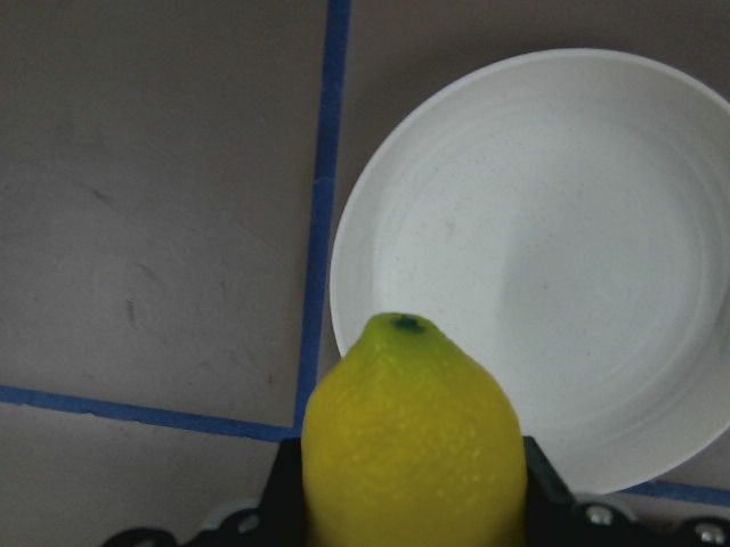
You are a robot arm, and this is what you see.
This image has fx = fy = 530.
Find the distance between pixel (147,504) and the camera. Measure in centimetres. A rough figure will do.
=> about 30 centimetres
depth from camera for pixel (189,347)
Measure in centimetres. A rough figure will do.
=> about 27 centimetres
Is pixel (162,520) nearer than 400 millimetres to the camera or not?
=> yes
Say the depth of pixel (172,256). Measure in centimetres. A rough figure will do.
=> about 26 centimetres
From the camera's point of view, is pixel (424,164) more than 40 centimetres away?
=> no
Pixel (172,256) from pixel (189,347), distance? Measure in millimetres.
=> about 48 millimetres
